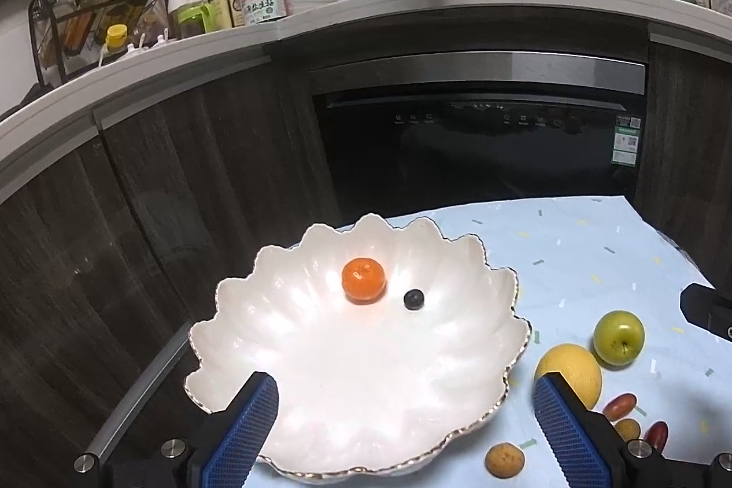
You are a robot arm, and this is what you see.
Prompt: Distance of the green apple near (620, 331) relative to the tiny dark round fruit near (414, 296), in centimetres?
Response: ~19.6 centimetres

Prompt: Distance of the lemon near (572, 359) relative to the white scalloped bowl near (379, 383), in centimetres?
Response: ~15.7 centimetres

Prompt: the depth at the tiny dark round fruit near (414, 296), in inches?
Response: The camera is 13.8 inches from the tiny dark round fruit near (414, 296).

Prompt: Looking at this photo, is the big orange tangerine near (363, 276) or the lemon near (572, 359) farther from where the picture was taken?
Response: That would be the big orange tangerine.

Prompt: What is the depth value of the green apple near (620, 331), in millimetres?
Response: That's 255 millimetres.

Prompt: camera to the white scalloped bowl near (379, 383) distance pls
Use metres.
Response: 0.293 metres from the camera.

